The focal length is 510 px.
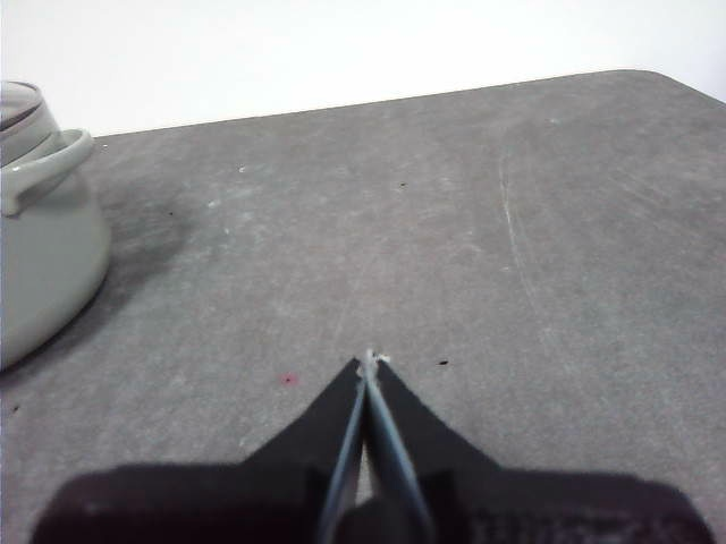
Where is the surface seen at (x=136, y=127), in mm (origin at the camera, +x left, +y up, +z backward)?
(333, 203, -728)

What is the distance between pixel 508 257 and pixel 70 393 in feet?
0.978

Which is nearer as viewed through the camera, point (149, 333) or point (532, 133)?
point (149, 333)

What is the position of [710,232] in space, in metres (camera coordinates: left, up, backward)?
(-0.245, 0.027, -0.372)

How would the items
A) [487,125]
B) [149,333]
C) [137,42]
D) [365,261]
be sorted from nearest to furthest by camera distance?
[149,333]
[365,261]
[487,125]
[137,42]

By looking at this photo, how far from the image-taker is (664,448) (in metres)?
0.235

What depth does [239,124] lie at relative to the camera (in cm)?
71.2

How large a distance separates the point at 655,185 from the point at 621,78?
1.110ft

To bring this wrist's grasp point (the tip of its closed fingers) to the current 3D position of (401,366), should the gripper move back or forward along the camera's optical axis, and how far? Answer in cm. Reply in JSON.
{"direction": "forward", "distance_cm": 16.3}

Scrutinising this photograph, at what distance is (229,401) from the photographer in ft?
0.941

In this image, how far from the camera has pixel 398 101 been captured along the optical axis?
0.724 m

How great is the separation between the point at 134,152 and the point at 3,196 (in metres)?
0.408

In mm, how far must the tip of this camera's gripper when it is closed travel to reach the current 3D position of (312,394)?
161

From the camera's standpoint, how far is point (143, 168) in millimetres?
602

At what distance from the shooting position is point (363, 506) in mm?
110

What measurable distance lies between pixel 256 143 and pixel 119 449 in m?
0.449

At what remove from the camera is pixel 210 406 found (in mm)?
286

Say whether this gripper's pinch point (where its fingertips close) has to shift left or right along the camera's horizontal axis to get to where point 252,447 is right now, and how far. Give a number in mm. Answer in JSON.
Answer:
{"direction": "left", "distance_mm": 60}

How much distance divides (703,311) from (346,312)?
0.715 feet

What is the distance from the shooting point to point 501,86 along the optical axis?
2.391 ft

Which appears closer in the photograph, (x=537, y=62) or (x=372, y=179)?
(x=372, y=179)

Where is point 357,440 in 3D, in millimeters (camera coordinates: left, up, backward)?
(3, -36, -108)

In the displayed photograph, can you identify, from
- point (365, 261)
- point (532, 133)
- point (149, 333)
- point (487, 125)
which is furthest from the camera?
point (487, 125)

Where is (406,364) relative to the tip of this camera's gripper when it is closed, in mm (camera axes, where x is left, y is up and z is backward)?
(-20, -29, -163)

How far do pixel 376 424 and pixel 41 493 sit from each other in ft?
0.752

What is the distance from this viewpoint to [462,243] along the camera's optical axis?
39.7cm

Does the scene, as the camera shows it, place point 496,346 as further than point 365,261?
No
